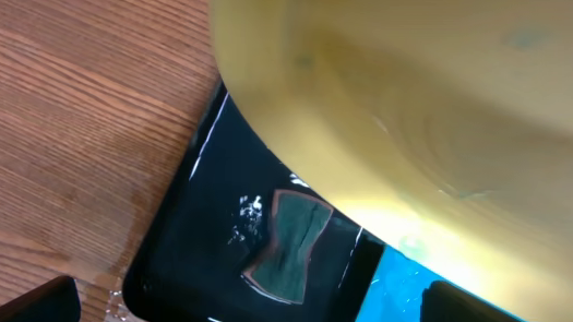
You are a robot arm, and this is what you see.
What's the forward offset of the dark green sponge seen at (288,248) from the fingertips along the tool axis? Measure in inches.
About 6.9 in along the axis.
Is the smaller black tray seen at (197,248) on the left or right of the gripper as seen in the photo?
My answer: left.
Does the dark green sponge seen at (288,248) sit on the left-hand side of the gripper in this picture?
No
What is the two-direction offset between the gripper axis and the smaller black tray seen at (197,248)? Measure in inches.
Go 1.9 in left and 5.1 in down.
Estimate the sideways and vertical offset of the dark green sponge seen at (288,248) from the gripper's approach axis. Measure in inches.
You'd move 1.3 in right and 4.8 in down.
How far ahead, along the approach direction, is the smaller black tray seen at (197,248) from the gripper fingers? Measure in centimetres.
18.5 cm in the pointing direction.
